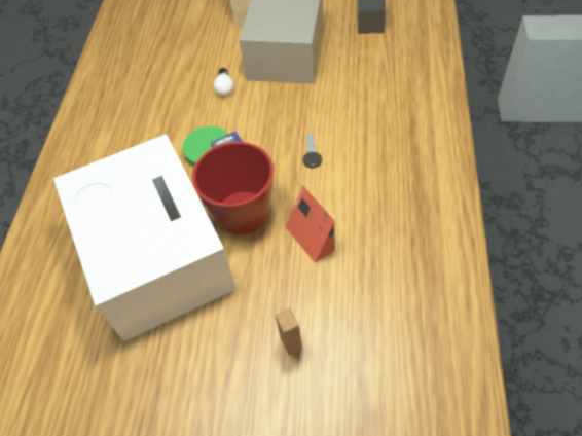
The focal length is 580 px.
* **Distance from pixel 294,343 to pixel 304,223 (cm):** 12.5
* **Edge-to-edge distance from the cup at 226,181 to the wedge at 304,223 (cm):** 2.2
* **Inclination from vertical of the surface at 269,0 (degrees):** 90
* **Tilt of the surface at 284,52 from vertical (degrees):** 0
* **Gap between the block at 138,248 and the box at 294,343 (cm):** 6.8
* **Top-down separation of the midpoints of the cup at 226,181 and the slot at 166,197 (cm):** 6.8
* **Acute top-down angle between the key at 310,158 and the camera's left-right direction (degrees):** 84
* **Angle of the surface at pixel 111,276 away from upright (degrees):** 90
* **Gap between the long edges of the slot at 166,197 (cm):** 1.1
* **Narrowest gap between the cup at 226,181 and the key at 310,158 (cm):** 6.3
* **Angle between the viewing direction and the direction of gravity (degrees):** 34
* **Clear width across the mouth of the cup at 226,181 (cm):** 7.3
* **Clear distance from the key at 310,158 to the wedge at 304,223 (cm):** 6.4
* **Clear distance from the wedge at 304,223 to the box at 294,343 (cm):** 7.6
